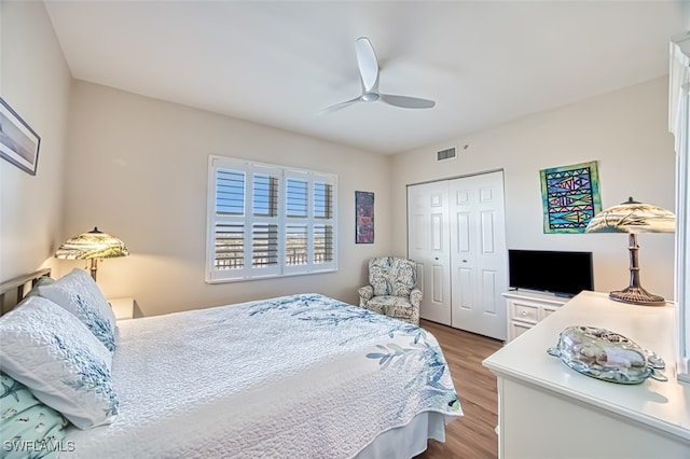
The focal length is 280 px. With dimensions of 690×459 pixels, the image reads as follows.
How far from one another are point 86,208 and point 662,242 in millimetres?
5036

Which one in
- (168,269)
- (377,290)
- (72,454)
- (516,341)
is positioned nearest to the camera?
(72,454)

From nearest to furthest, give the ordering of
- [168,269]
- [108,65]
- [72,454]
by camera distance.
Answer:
[72,454], [108,65], [168,269]

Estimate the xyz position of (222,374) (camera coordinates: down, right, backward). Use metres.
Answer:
(0.64, -0.54, -1.21)

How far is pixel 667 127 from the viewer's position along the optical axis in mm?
2342

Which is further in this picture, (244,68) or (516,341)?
(244,68)

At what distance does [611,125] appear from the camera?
2639mm

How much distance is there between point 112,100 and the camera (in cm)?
258

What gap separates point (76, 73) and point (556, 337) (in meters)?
3.89

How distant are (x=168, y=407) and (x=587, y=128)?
3.92 meters

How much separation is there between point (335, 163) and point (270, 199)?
1.19m

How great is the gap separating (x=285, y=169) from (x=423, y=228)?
7.40 ft

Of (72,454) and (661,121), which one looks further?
(661,121)

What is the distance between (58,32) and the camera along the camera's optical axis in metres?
1.90

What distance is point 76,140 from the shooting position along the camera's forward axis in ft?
7.95

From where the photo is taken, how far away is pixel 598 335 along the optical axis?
38.3 inches

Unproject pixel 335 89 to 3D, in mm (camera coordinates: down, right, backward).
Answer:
(-1320, -87, -2602)

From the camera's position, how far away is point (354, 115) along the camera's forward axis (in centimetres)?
318

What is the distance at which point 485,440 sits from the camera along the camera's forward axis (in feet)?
5.78

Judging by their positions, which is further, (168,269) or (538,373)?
(168,269)

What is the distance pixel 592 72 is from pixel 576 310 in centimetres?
205

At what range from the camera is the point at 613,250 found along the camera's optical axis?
2592 mm

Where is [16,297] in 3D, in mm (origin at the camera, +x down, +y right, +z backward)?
(381, -1827, -1531)
